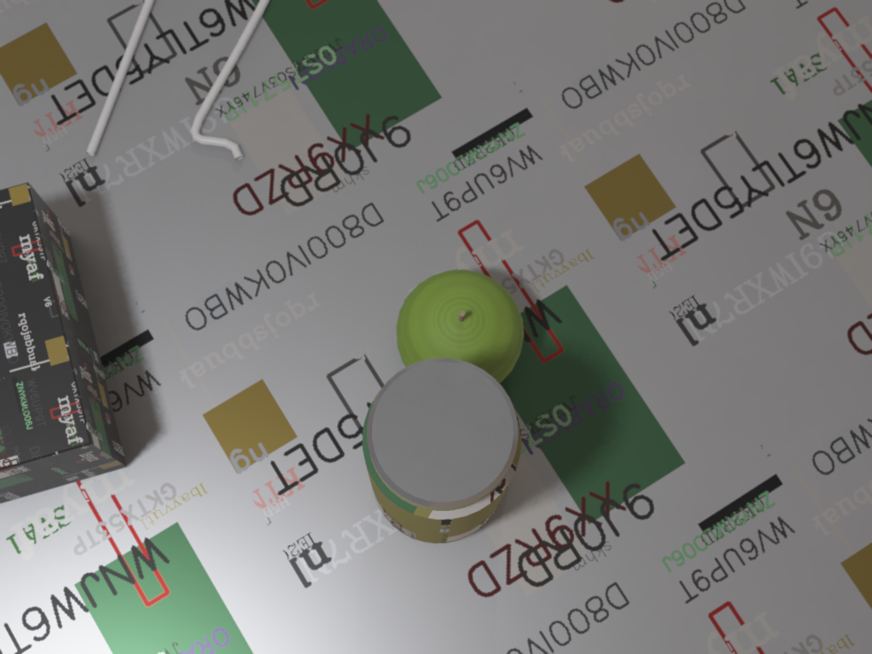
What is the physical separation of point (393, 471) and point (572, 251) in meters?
0.209

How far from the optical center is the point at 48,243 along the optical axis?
0.625 metres

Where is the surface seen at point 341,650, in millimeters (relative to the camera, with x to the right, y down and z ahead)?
(-44, 150, 644)

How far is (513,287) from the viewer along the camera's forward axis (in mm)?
685

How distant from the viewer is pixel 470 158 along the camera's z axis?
0.701 m

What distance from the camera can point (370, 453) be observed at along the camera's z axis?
52.6 cm

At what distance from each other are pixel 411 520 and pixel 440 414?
0.061 m

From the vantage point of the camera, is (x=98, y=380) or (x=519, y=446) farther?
(x=98, y=380)

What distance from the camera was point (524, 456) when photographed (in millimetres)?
666

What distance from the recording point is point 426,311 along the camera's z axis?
62.9 centimetres

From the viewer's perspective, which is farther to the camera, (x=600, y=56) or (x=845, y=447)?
(x=600, y=56)

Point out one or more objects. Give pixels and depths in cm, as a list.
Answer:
- jar (440, 449): 52.4 cm

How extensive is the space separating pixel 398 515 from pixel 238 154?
218 mm

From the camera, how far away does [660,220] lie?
69.4 cm

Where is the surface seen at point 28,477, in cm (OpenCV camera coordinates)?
(-18.1, 6.7, 61.8)

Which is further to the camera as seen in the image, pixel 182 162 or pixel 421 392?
pixel 182 162

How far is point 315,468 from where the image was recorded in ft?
2.176

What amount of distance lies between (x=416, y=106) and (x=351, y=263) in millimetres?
89
